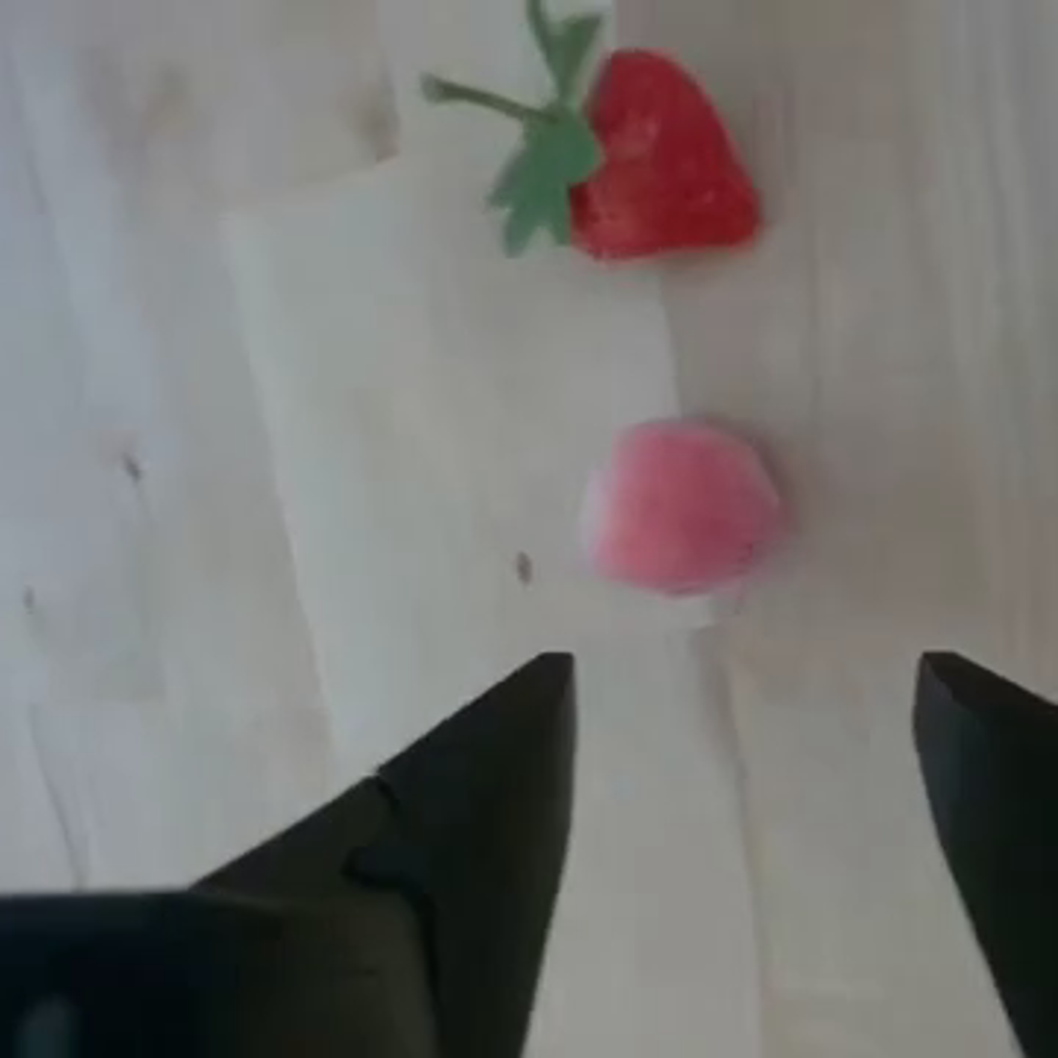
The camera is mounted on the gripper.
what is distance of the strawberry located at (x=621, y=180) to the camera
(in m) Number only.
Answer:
0.143
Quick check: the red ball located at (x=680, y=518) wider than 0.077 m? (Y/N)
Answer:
N.
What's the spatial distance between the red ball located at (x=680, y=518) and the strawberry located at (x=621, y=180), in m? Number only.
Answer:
0.052
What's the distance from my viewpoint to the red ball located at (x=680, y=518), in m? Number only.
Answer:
0.152
